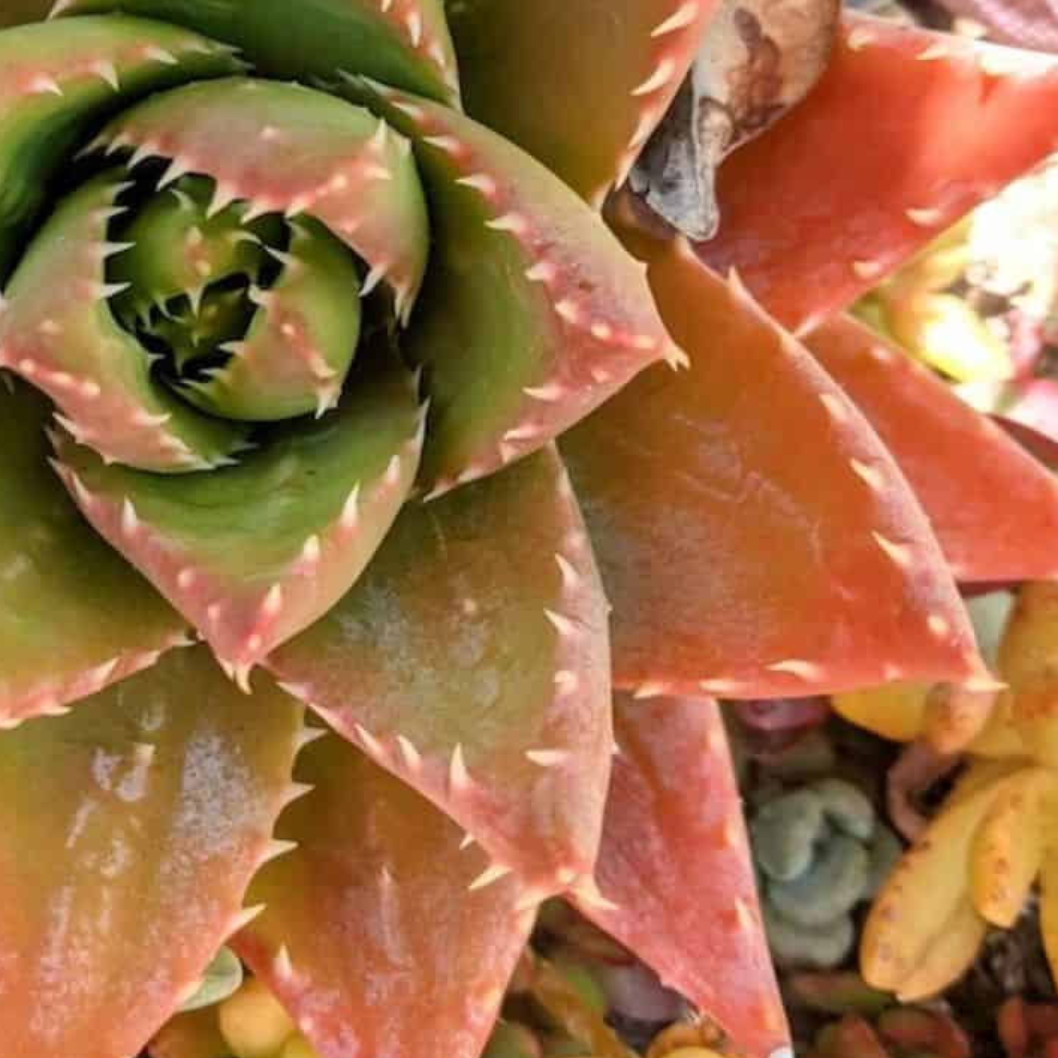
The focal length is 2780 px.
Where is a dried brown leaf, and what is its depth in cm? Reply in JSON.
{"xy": [747, 59], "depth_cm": 35.6}
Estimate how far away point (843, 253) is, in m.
0.35
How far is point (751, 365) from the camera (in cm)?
32.8
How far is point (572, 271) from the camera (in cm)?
29.8
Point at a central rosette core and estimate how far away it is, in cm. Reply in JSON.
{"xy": [214, 273], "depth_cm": 31.8}
